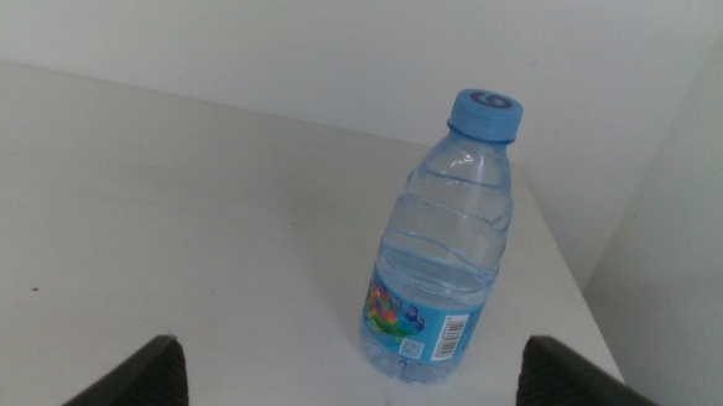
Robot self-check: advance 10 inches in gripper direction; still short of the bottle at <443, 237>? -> No.
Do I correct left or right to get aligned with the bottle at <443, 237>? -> Right.
